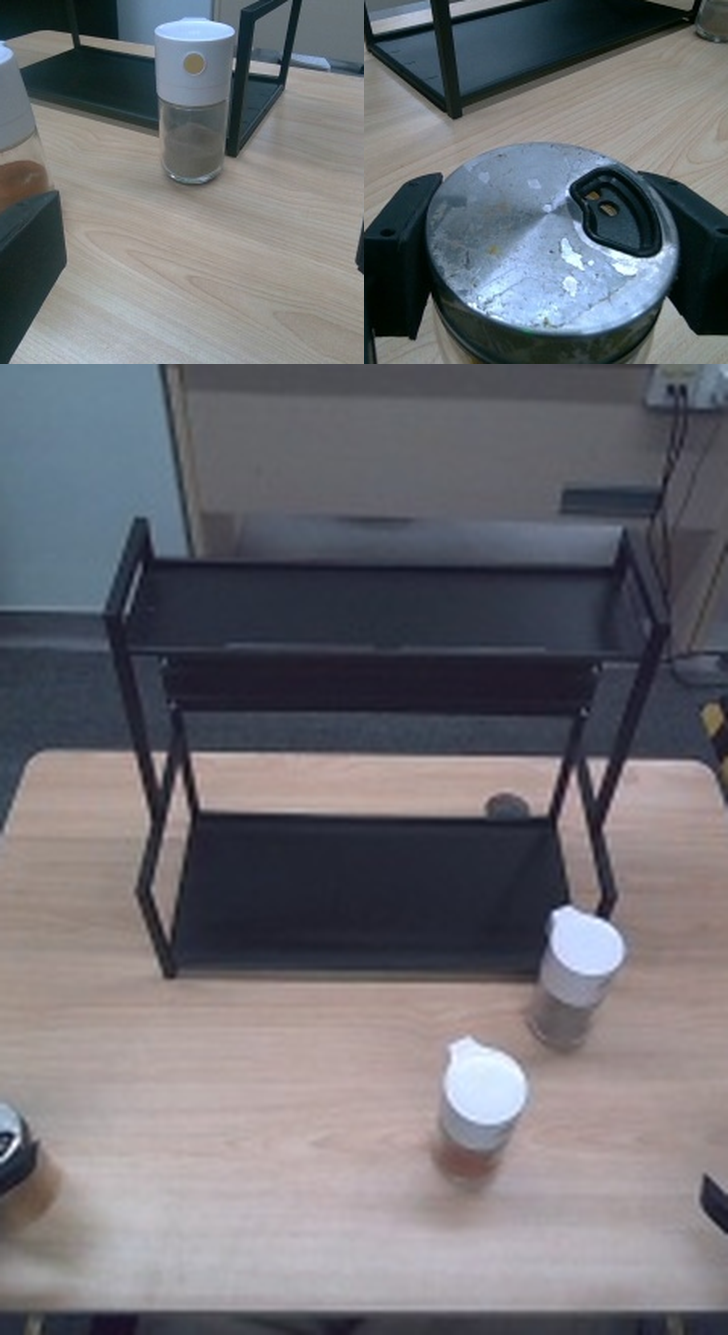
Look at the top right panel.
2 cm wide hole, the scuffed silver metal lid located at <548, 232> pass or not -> no
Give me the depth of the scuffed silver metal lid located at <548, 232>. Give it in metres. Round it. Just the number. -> 0.08
